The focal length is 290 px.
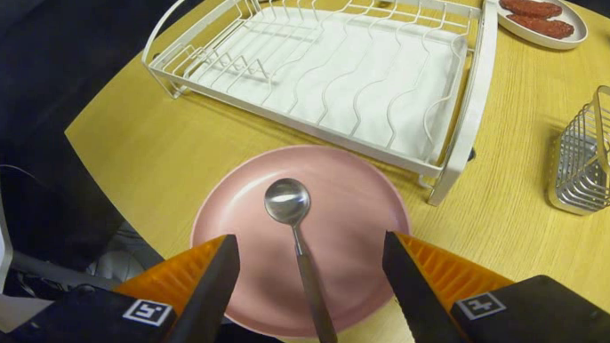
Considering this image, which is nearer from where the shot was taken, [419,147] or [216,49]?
[419,147]

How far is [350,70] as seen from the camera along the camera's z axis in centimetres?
34.6

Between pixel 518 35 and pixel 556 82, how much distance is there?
0.11 m

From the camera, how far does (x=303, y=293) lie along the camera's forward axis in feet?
0.77

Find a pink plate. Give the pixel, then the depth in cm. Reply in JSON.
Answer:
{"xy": [350, 221], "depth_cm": 25.5}

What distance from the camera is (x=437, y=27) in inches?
13.58

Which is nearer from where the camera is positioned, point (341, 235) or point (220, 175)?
point (341, 235)

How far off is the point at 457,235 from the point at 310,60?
12.15 inches

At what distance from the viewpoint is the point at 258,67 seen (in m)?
0.39

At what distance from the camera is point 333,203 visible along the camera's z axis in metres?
0.27

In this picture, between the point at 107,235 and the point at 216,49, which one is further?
the point at 107,235

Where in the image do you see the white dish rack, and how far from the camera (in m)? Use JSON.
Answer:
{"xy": [322, 68], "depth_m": 0.360}

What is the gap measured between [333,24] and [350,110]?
0.655 feet

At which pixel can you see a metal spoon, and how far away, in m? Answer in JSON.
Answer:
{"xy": [298, 247], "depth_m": 0.252}

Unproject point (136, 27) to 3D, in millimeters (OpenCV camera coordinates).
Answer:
(-595, -537, 765)

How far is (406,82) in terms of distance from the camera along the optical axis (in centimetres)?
31.8

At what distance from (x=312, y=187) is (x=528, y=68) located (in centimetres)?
33.6

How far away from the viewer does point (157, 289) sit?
0.310ft

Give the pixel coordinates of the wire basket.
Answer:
[603, 149]

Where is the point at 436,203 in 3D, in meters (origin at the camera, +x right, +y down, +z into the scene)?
(0.115, 0.037, 0.241)

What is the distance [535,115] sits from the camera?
0.25m
